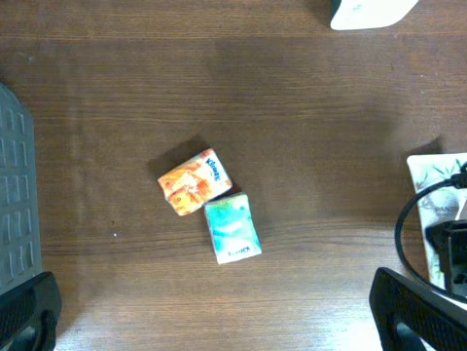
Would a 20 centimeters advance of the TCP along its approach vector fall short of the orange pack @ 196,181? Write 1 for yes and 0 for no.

1

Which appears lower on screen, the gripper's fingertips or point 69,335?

point 69,335

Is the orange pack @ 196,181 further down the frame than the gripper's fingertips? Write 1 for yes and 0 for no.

0

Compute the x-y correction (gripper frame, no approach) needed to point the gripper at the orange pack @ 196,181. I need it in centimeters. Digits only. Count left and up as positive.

(2.6, -9.8)

